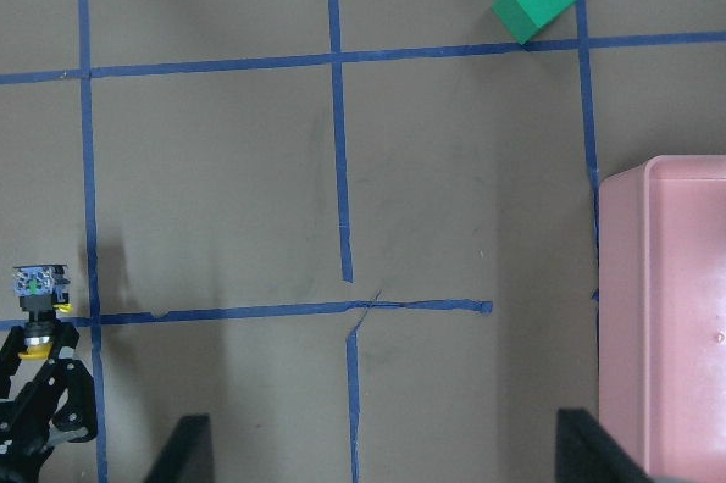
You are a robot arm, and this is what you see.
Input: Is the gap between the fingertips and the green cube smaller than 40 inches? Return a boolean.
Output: true
